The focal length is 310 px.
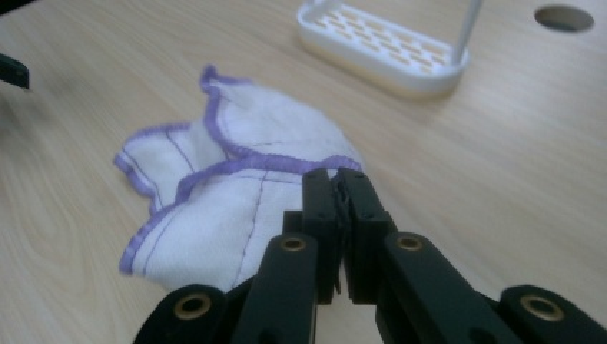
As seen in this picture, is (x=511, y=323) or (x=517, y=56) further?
(x=517, y=56)

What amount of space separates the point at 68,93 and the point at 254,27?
0.20 metres

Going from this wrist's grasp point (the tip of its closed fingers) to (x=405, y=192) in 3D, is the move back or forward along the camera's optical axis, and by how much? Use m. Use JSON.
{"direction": "forward", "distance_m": 0.099}

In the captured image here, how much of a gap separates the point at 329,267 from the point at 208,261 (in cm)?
6.2

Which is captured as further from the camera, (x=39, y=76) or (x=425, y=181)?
(x=39, y=76)

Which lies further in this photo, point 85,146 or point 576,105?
point 85,146

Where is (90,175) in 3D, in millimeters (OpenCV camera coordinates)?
(-171, 3, 249)

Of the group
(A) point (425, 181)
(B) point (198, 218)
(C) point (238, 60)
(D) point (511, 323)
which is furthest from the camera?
(C) point (238, 60)

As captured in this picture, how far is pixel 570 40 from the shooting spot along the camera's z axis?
0.920ft

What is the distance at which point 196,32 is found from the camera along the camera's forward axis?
34.8 centimetres

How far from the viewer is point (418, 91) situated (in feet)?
0.81

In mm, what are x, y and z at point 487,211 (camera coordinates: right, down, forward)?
(118, 25, 198)

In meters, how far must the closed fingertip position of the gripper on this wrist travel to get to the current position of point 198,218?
0.06

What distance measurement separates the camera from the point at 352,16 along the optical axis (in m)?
0.31

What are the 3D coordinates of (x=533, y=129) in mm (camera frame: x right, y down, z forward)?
(172, -31, 230)

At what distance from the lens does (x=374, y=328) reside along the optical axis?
0.17 metres

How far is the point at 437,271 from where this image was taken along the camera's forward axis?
60mm

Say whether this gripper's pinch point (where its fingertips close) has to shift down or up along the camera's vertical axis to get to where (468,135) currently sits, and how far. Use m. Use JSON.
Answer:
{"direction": "up", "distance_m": 0.034}

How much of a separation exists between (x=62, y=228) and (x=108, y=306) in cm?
7.7

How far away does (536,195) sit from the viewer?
20.1 cm

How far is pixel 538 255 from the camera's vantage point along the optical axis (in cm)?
18.0

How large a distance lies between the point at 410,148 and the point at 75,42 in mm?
394

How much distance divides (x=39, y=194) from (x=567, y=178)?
38.6 cm

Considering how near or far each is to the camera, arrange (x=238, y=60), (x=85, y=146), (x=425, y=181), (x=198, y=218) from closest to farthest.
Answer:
1. (x=198, y=218)
2. (x=425, y=181)
3. (x=85, y=146)
4. (x=238, y=60)

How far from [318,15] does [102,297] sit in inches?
11.82

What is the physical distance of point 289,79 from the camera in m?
0.29

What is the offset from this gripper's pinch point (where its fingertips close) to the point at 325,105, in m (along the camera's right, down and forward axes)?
(0.011, -0.063, 0.153)
